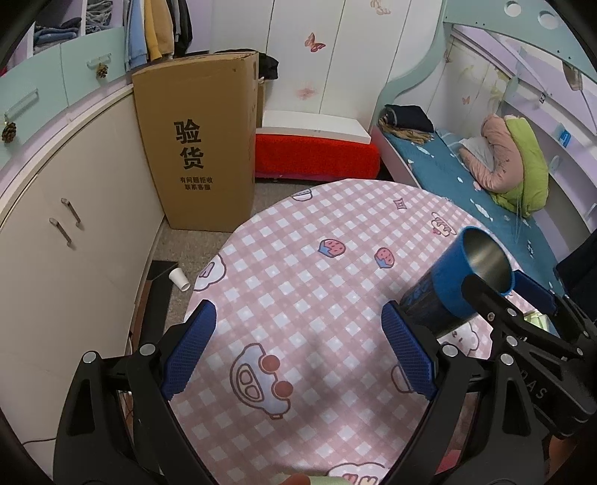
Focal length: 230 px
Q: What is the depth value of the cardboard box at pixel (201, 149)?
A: About 78.5 cm from the camera.
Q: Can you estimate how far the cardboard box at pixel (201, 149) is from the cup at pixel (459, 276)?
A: About 89.9 cm apart.
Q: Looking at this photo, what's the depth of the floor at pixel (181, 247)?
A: Close to 105.9 cm.
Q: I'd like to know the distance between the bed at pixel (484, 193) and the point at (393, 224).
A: Around 126.5 cm.
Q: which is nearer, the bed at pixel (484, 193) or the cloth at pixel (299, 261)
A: The cloth is closest.
